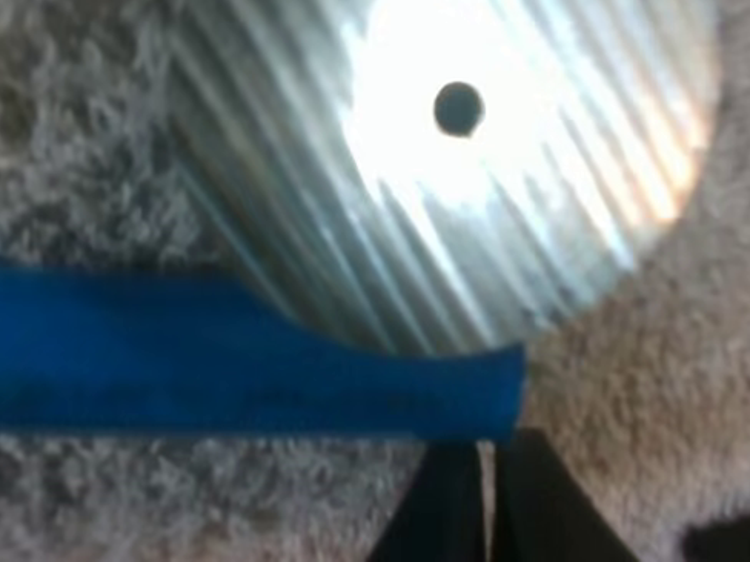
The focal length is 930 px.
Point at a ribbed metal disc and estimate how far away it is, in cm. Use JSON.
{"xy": [448, 79], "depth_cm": 8.3}
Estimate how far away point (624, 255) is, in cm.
9.1
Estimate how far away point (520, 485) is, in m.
0.082
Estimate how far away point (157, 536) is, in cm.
12.1
